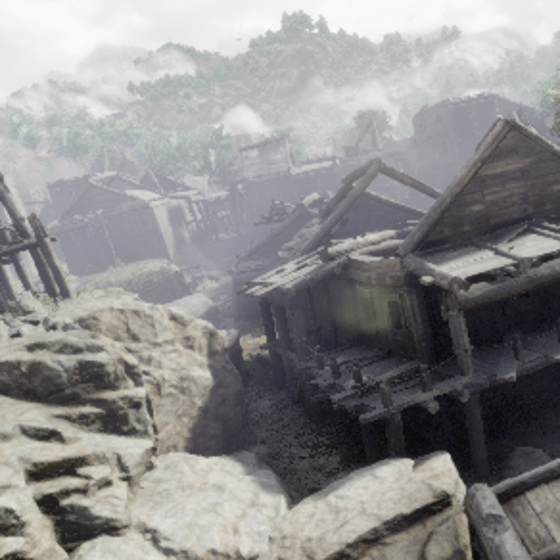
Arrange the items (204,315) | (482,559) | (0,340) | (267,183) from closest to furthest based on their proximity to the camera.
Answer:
(482,559)
(0,340)
(204,315)
(267,183)

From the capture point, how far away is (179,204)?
68.7m

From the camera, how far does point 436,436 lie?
17.4m

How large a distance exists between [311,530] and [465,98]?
188ft

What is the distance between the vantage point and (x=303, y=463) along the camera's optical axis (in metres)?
18.7

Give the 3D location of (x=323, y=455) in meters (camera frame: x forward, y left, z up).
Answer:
(18.97, -1.40, -5.61)

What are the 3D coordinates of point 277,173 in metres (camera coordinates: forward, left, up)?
(67.32, -0.17, 10.55)

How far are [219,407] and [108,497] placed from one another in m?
7.82

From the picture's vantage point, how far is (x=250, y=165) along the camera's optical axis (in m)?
66.8

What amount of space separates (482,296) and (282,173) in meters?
50.6

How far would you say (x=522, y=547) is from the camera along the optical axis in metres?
8.05

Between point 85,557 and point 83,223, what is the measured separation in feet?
171

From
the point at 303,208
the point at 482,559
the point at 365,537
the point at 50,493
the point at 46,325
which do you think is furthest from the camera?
the point at 303,208

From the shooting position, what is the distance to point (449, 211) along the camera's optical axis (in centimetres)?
1806

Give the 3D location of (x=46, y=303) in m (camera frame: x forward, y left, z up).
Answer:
(24.81, 8.59, -1.11)

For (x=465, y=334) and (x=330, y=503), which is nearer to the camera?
(x=330, y=503)

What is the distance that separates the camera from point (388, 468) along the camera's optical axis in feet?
44.1

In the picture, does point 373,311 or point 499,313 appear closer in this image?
point 499,313

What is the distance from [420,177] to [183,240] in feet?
89.5

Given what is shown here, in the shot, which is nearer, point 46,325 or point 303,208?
point 46,325

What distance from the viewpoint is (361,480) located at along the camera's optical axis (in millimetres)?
13375

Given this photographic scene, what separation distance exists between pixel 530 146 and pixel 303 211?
2079cm

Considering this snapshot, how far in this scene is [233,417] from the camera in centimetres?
2105
